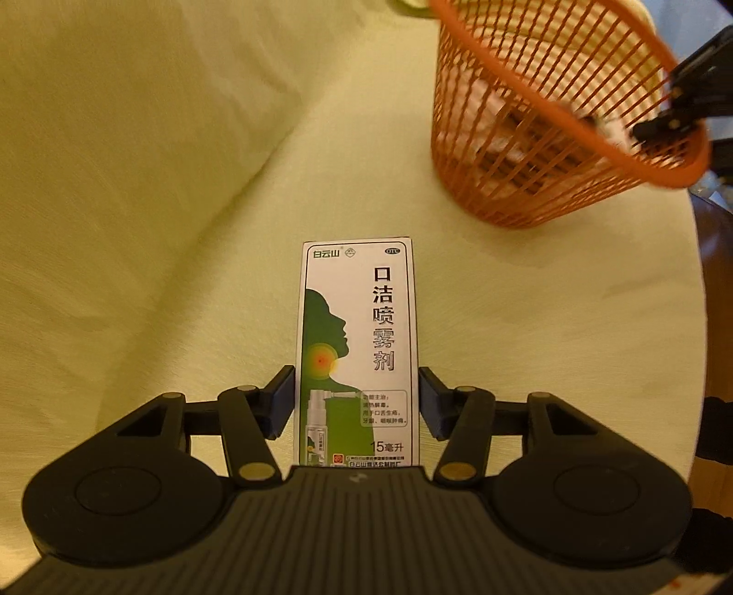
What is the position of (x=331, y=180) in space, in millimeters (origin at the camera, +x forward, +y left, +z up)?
(312, 33, 112)

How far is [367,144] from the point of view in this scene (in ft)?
1.07

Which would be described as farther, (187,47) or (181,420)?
(187,47)

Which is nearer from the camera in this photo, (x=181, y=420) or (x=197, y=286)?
(x=181, y=420)

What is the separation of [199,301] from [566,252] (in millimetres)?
319

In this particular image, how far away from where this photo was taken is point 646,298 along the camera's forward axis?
0.22 metres

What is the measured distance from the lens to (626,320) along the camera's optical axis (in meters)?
0.22

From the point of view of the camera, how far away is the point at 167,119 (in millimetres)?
182

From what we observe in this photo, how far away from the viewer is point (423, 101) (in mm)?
347

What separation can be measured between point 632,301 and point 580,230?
78 millimetres

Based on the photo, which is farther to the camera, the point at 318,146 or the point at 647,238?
the point at 318,146

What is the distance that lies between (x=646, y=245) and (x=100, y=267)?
0.44m

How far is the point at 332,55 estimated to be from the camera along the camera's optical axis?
0.39 meters

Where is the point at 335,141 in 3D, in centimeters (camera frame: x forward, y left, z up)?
(33.5, 3.3, 16.5)

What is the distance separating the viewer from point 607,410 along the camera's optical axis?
0.639 feet

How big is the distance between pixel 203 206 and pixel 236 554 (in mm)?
279

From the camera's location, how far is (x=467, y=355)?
0.752 feet

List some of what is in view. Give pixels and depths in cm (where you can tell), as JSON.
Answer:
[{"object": "basket", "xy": [546, 137]}, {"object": "pale yellow-green cloth", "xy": [160, 183], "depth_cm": 19.8}]
